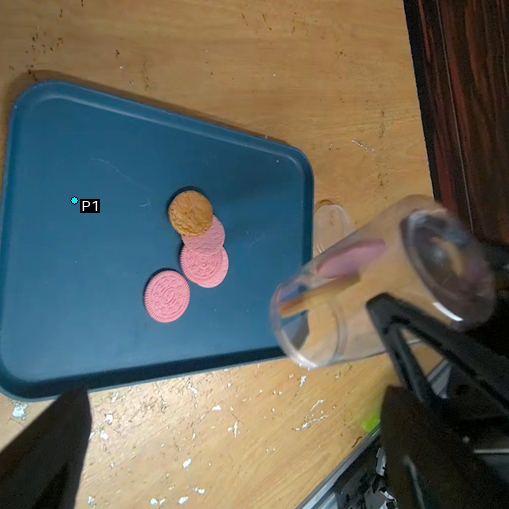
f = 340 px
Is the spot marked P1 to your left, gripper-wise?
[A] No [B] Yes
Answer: B
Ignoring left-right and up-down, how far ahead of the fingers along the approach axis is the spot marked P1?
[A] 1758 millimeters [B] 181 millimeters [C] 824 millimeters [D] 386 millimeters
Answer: B
